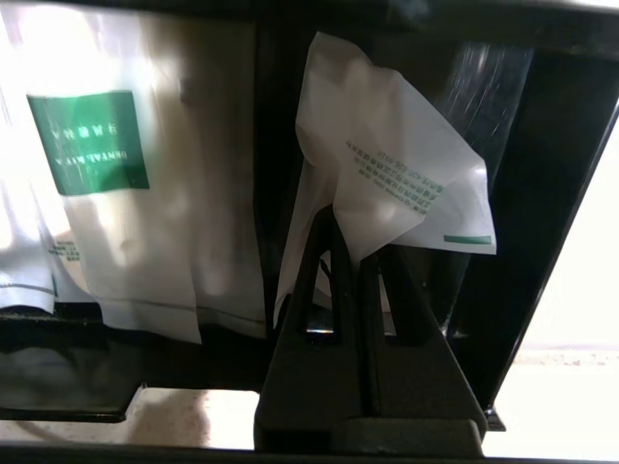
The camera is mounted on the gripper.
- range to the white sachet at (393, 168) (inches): 4
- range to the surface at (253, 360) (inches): 6
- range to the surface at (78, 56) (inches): 4
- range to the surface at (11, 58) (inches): 4
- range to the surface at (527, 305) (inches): 5
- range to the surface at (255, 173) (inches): 5
